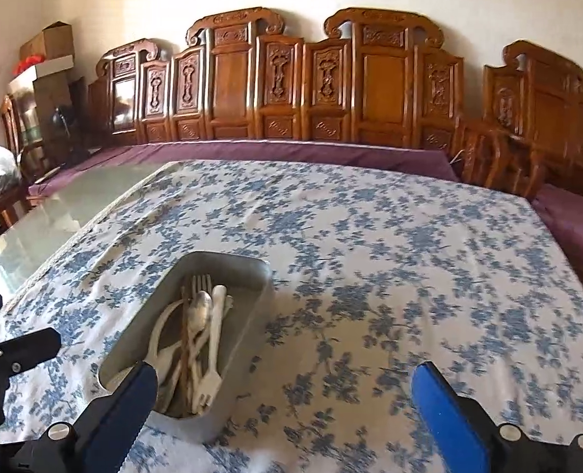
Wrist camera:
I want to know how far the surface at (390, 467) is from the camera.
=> Roughly 20.0 cm.
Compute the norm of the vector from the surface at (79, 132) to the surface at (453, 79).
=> The distance is about 207.8 cm.
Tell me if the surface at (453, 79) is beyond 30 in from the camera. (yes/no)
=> Yes
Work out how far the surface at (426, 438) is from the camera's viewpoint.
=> Around 21.9 cm.
